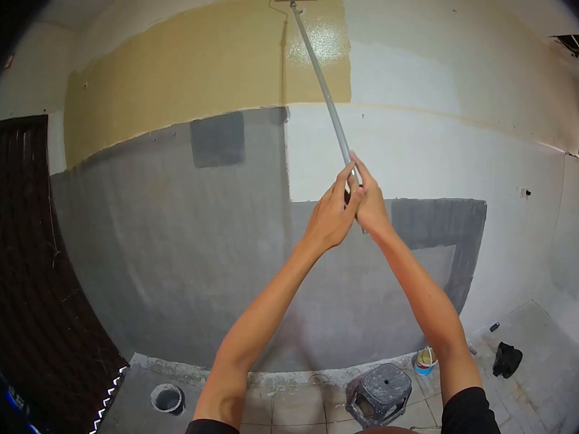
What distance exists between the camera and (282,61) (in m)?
0.882

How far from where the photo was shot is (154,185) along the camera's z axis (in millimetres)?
1109

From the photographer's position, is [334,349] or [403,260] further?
[334,349]

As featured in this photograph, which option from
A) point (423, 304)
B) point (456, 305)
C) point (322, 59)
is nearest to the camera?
point (423, 304)

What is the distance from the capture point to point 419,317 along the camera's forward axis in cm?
31.7

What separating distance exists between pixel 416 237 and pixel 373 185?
977 mm

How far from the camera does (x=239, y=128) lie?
1.009 metres

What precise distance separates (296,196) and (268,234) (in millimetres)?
245

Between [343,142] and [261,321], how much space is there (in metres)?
0.383

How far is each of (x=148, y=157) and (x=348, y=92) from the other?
3.718 ft

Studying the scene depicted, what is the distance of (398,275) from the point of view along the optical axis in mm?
349

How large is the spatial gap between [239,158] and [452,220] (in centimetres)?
129.6

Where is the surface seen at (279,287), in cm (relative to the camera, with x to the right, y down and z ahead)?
(-1.7, 11.6, 35.6)

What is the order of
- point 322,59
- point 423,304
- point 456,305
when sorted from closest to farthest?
point 423,304
point 322,59
point 456,305

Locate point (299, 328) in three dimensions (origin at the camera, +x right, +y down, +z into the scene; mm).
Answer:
(55, 754, 1376)

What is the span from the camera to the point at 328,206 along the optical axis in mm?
406

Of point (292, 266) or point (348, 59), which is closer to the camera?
point (292, 266)

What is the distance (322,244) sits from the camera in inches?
15.25

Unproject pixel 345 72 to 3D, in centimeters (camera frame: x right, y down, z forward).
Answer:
(26.1, -71.2, 89.7)

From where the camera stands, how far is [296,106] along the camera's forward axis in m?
0.973

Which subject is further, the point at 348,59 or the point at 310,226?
the point at 348,59

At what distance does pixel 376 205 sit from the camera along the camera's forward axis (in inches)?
14.77

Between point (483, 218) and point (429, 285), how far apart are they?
4.419ft
